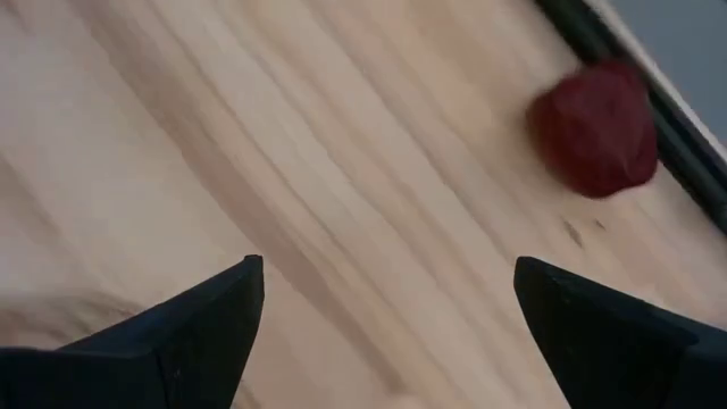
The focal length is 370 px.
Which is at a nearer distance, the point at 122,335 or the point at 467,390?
the point at 122,335

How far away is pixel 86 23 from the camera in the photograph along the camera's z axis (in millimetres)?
294

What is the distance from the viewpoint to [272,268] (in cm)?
28.1

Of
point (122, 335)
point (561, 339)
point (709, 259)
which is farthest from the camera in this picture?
point (709, 259)

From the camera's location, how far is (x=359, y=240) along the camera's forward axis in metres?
0.279

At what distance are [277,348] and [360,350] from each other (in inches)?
2.47

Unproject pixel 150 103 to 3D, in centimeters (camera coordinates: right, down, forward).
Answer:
(-16.6, -8.2, 28.9)

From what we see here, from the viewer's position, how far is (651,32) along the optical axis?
27.7 centimetres

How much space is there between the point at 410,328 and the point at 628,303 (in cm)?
21.3

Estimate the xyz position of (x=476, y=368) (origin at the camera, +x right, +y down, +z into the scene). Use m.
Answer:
(0.086, 0.119, 0.272)

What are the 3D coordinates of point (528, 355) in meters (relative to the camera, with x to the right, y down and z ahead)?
(0.124, 0.108, 0.271)

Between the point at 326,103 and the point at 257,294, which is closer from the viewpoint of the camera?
the point at 257,294

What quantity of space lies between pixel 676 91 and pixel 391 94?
0.205m

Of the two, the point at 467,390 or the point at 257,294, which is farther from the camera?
the point at 467,390

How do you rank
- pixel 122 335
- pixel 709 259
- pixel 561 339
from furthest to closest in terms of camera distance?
pixel 709 259, pixel 561 339, pixel 122 335

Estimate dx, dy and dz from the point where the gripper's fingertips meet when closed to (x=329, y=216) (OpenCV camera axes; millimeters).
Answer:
(-34, -12, 171)

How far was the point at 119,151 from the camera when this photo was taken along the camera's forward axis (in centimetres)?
28.9

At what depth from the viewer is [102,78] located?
0.957 ft

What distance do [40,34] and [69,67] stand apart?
3.7 cm

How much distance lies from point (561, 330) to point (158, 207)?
0.945 ft

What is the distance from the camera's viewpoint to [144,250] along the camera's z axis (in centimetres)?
28.5

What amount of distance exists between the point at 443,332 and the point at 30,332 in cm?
31.2

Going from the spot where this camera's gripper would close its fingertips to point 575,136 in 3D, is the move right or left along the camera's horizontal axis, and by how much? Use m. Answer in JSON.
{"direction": "right", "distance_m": 0.123}

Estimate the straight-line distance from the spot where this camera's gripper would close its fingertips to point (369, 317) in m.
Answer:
0.179

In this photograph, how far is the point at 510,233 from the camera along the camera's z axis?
0.274 m

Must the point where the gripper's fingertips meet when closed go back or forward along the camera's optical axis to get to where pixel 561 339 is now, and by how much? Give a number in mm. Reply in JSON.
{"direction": "back", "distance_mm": 23}

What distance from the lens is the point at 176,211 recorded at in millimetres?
285
